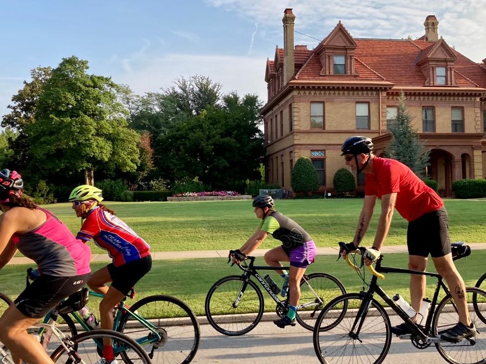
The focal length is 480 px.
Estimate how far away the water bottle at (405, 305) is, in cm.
479.7
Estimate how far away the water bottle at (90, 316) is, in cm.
492.2
